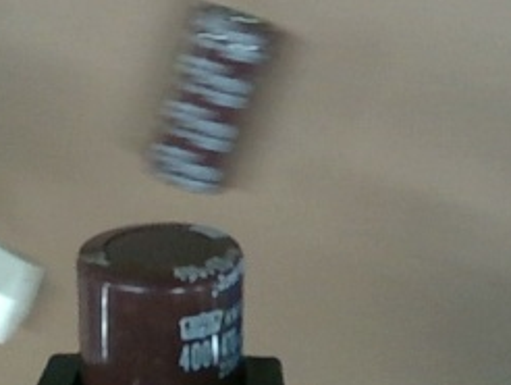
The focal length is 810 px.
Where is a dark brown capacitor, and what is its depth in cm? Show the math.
Pixel: (156, 284)
Endpoints: (82, 372), (241, 372)
Size in the image = 241 - 82 = 159 px
Actual size: about 2.9 cm
Depth = focal length * actual size / size in the image = 810 * 2.9 / 159 = 14.8 cm
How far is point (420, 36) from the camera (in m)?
0.283
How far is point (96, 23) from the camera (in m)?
0.299
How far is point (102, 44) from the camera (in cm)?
30.1
